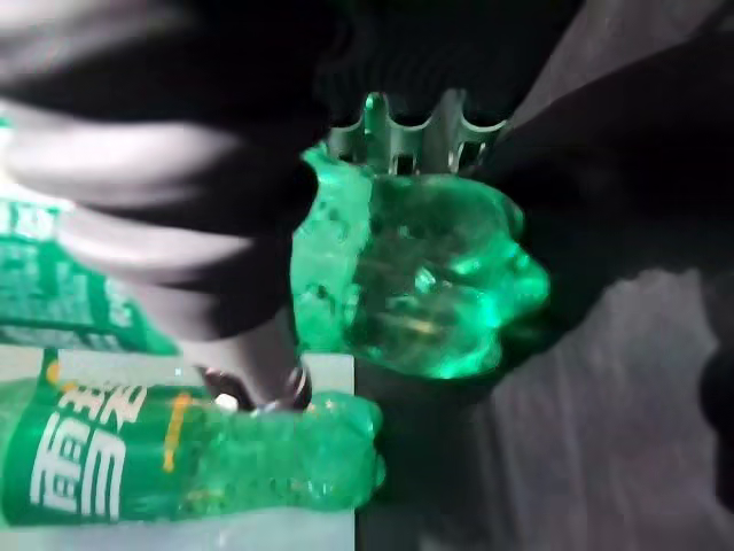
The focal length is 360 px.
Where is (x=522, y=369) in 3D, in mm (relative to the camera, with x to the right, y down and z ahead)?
(70, 31, 148)

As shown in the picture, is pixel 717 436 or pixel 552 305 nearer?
pixel 717 436

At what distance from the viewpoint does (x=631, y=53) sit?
121 millimetres

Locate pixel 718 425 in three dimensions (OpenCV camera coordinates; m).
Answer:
(0.099, 0.035, 0.095)

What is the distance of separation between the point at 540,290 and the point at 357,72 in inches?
3.49

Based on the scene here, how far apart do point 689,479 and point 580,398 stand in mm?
34

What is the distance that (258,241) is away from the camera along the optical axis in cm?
6.3

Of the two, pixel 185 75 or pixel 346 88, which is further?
pixel 346 88

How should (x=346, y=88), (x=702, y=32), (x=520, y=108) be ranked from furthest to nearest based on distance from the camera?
(x=520, y=108) → (x=702, y=32) → (x=346, y=88)

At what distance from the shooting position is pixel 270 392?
0.103 metres

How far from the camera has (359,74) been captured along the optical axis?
67 millimetres

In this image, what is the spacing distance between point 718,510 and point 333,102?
0.146m

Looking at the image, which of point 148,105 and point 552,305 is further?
point 552,305

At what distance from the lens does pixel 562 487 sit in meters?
0.132

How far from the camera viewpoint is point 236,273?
66 millimetres

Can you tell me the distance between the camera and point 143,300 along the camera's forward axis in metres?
0.069

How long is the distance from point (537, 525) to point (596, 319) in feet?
0.271

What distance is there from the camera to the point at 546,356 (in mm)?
139

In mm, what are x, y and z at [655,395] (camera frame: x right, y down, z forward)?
(92, 31, 109)

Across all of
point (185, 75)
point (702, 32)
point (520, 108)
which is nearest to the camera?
point (185, 75)

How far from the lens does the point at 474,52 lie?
0.222ft

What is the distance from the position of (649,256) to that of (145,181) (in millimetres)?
136

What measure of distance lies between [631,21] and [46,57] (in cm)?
16.7
